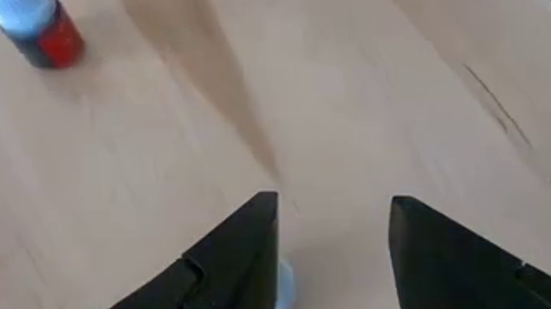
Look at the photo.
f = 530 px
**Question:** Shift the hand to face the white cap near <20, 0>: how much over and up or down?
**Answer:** 89mm to the left / 39mm up

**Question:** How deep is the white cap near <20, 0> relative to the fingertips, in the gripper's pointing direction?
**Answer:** 56mm

